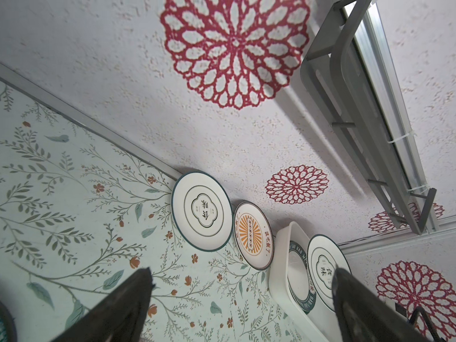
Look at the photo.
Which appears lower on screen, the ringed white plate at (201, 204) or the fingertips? The fingertips.
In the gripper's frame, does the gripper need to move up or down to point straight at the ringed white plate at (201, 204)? Down.
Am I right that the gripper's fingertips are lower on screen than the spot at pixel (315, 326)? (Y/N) N.
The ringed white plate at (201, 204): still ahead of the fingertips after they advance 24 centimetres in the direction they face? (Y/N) Y.
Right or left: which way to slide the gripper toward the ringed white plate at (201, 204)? Left.
